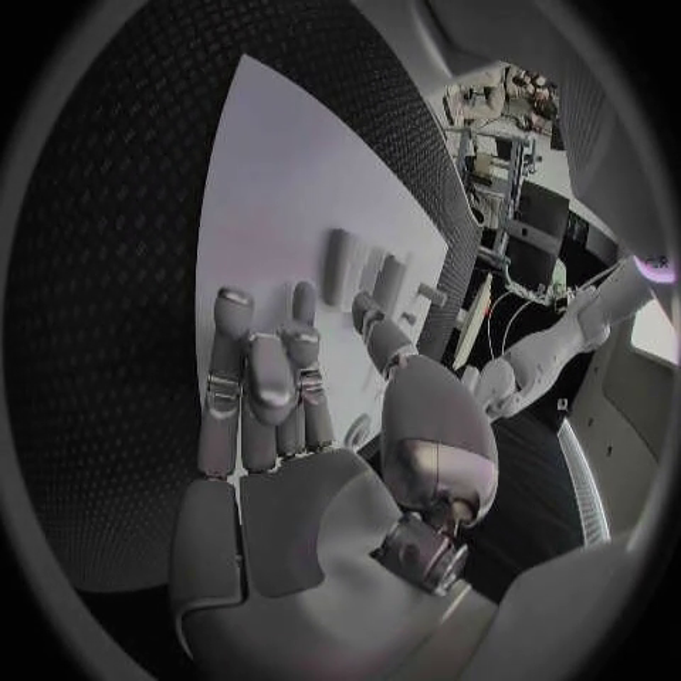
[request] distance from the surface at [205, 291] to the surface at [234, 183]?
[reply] 5.4 centimetres
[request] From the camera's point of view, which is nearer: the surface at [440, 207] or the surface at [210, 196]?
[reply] the surface at [210, 196]
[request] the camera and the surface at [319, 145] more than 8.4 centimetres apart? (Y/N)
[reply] Y
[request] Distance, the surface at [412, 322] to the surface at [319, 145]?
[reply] 21.1 centimetres
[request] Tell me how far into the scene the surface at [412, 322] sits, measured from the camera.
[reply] 25.6 centimetres
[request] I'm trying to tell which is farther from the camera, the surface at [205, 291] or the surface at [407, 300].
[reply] the surface at [407, 300]
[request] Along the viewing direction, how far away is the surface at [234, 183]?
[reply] 8.5 centimetres
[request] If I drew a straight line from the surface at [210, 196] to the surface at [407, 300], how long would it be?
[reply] 25.4 centimetres
